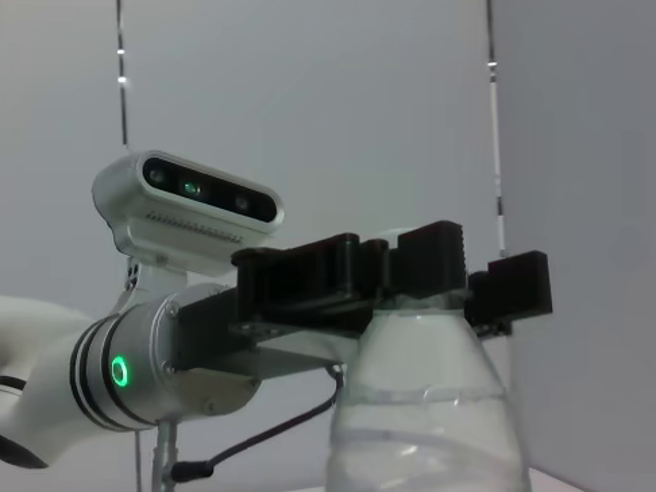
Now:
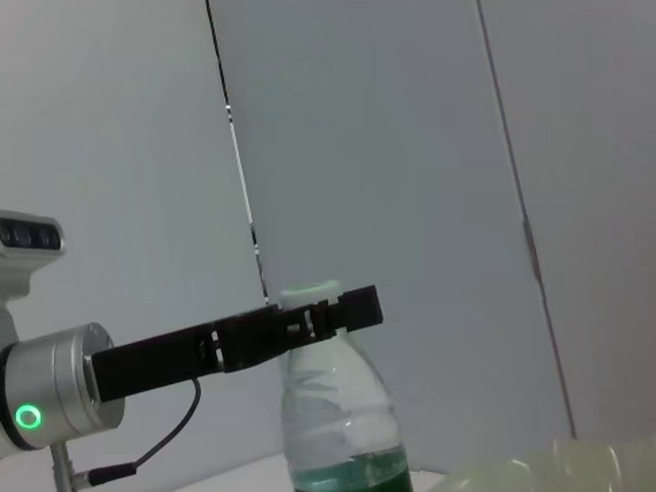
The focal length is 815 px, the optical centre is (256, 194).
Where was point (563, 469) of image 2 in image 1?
out of view
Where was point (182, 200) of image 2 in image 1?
[428, 167]
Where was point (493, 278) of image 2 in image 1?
out of view
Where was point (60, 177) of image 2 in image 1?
[305, 130]
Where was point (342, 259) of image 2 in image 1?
[602, 261]
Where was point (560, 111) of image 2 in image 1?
out of view
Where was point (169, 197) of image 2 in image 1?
[414, 163]
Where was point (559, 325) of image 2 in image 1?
out of view
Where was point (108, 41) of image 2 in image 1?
out of view
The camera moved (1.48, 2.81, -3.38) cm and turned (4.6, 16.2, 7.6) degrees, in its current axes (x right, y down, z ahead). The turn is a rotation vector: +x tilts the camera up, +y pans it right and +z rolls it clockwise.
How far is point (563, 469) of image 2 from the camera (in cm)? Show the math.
Same point in image 1: out of view, so can't triangulate
Depth ~ 55.3 cm
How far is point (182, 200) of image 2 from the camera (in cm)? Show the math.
Same point in image 1: (428, 167)
Lens distortion: small
With the camera's turn undone = (428, 167) rotated by (-4.6, -16.2, -7.6) degrees = (195, 226)
Shift in y = 226 - 200 = 26 px
Pixels from centre = 226 - 194 = 32 px
Depth = (focal length * move down - pixels from centre * move ahead) / shift = (815 * 2.81 - 32 * (-3.38)) / 26 = (2290.15 - (-108.16)) / 26 = 2398.31 / 26 = 92.2 cm
